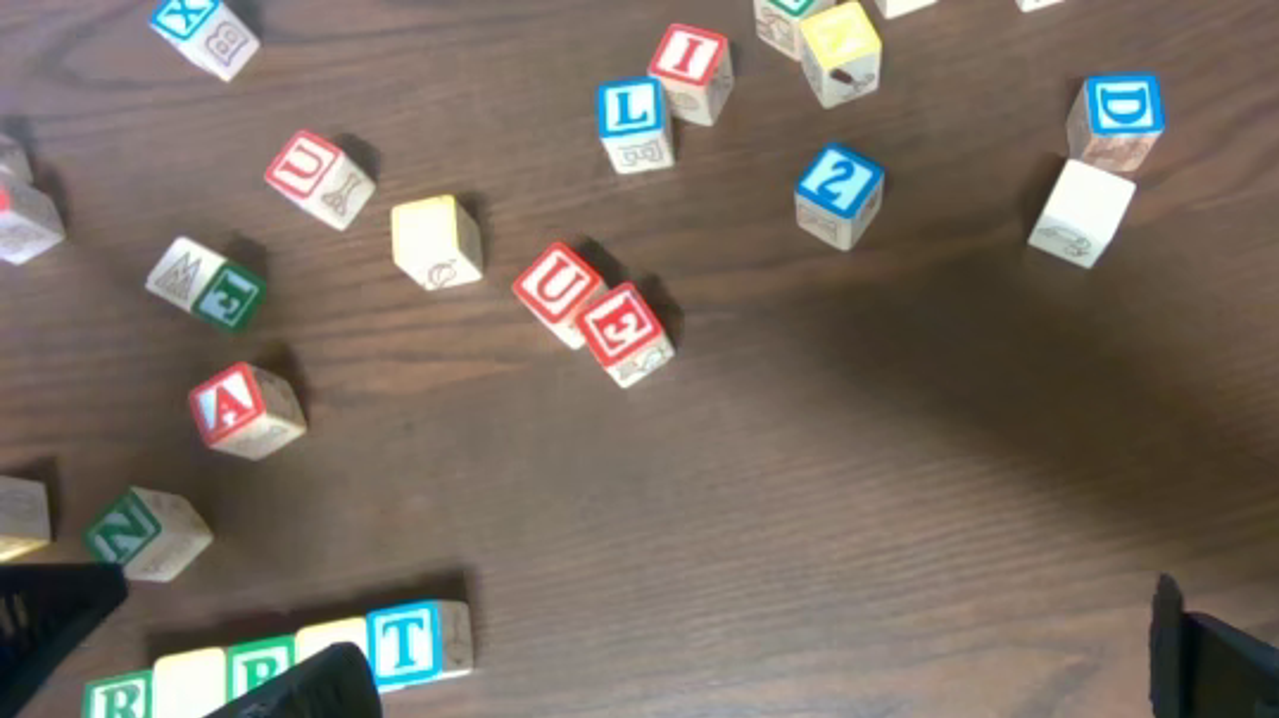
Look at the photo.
(1) If you flipped this picture across its vertical axis, on which side of the blue-lettered cube at (631, 98) would the pale yellow-faced cube at (436, 234) be: left or right?
Solution: Right.
(2) Suppose a robot drags the pale yellow-faced cube at (436, 234) a little to the right. Relative to the image, is that toward the centre or away from the centre?
Solution: Toward the centre.
